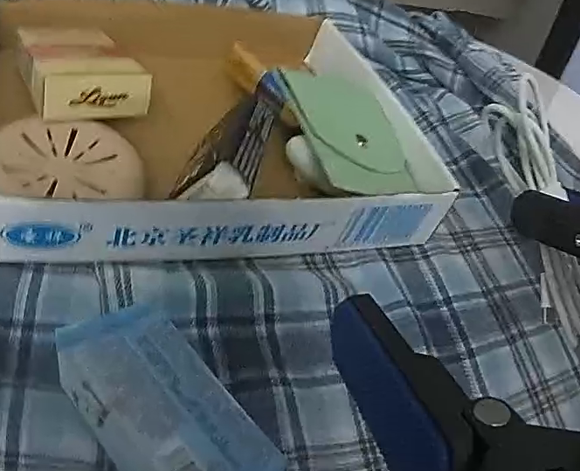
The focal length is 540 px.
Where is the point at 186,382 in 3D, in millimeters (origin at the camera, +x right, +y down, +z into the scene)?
(-32, 50, 173)

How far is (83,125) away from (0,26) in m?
0.117

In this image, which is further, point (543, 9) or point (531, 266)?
point (543, 9)

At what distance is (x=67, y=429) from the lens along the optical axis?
166 millimetres

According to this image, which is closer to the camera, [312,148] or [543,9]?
[312,148]

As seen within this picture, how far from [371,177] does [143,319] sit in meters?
0.139

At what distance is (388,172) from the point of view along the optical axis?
283 mm

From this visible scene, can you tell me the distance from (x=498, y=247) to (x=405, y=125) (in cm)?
9.7

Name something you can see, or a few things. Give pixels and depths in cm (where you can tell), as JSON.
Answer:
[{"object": "cable", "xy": [522, 133]}, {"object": "round beige disc", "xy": [57, 158], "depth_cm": 23.0}, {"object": "dark packet", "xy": [234, 147], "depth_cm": 21.8}, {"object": "box", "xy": [196, 233], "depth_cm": 22.1}, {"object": "green pouch", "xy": [343, 133], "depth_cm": 28.1}, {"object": "pale blue plastic case", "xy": [166, 412], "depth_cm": 16.1}]

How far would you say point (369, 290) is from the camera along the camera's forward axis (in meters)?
0.258

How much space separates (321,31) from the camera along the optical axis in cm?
37.8

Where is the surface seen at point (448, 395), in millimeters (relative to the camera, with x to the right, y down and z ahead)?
(28, 28, 87)

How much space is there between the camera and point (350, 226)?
256mm

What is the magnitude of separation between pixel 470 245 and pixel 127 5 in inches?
10.42

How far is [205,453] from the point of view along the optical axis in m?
0.157

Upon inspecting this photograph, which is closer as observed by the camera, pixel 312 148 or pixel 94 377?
pixel 94 377

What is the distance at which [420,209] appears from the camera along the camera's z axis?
10.55 inches

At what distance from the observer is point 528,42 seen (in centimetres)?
199.2
